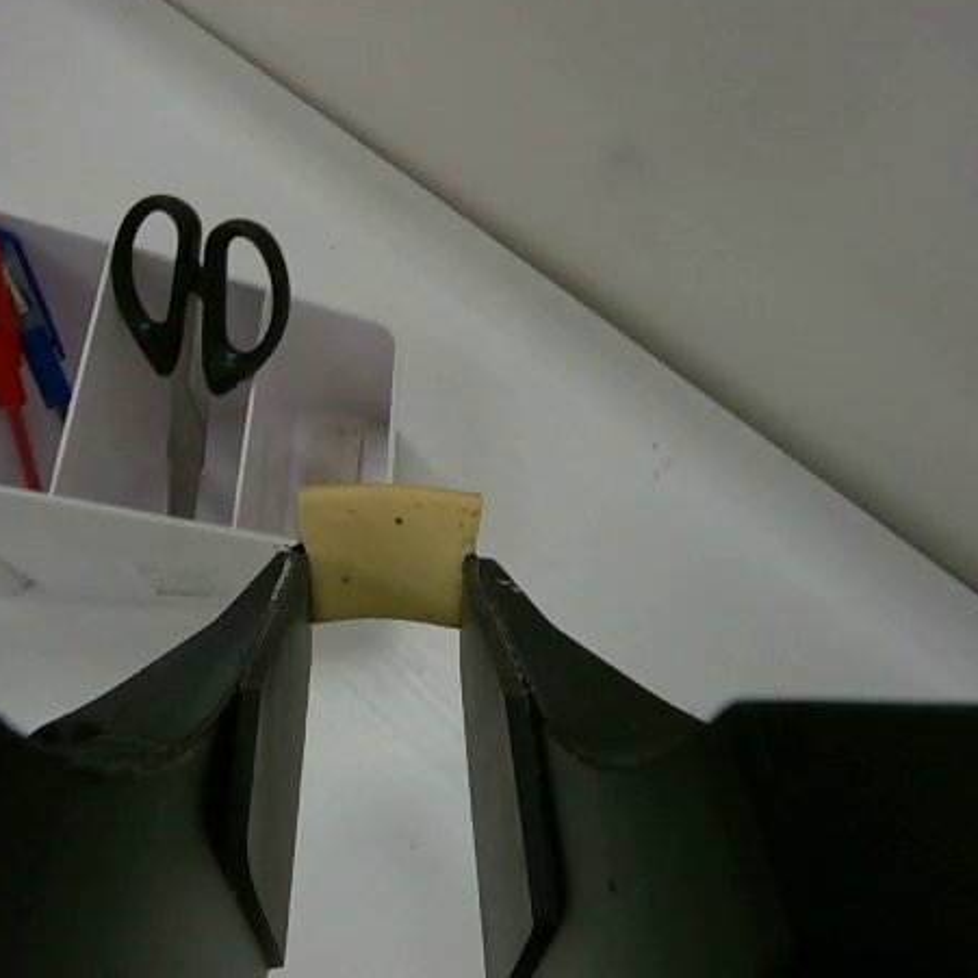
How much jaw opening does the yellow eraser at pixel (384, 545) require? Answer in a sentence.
The estimated width of the yellow eraser at pixel (384, 545) is 0.026 m.
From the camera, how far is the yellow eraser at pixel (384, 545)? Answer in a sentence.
From where the picture was taken, the yellow eraser at pixel (384, 545) is about 0.147 m away.
